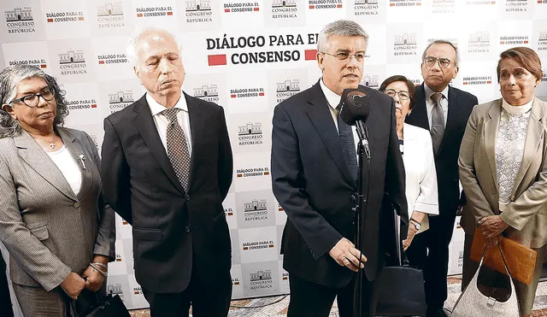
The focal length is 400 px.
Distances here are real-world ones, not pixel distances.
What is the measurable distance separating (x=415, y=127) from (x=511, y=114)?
59 centimetres

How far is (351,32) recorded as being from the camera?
1.85 meters

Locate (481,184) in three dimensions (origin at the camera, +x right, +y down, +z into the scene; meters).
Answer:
(1.35, 0.17, 2.61)

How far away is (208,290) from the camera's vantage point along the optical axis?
2.03 m

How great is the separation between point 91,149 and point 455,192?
238cm

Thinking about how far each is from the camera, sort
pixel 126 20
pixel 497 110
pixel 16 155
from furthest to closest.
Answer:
pixel 126 20
pixel 497 110
pixel 16 155

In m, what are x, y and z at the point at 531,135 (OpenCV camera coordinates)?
(1.58, -0.14, 2.45)

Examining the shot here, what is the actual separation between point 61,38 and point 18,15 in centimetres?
34

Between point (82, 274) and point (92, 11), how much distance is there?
200cm

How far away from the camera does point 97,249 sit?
2152 mm

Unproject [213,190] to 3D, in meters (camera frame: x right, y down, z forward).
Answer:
(-0.30, 0.16, 2.00)

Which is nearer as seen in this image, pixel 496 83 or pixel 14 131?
pixel 14 131

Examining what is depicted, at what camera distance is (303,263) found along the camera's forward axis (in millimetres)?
1978

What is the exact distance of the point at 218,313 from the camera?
81.2 inches

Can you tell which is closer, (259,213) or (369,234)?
(369,234)

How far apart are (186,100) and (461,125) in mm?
1897

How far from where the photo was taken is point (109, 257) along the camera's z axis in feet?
7.20

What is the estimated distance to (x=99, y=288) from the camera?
7.16ft

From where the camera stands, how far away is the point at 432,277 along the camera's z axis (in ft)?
9.55

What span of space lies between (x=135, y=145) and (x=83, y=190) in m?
0.44

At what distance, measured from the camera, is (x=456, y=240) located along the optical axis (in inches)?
144

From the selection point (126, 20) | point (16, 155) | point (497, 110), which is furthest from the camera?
point (126, 20)

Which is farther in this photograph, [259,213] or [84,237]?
[259,213]
